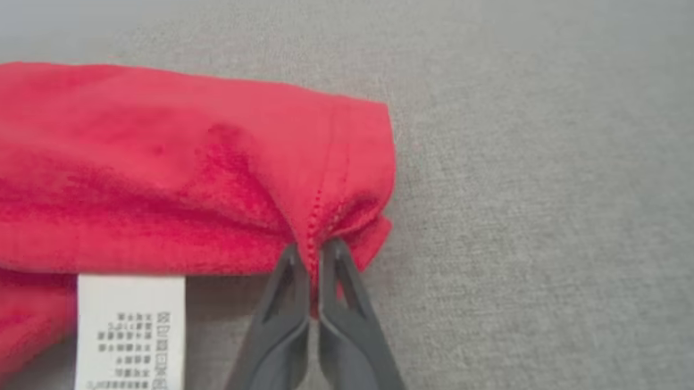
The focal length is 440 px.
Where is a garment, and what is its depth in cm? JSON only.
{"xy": [0, 178], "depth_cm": 11.9}
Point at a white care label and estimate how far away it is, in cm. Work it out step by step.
Location: (131, 305)
Opposite edges: (78, 338), (184, 342)
Apparent size = √((184 − 78)² + (342 − 338)²) = 106 px
Actual size ≈ 2.6 cm
Distance from the camera = focal length × actual size / apparent size = 440 × 2.6 / 106 = 10.8 cm
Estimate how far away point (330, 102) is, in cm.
14.2
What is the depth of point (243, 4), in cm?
28.4
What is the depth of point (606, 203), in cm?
13.1
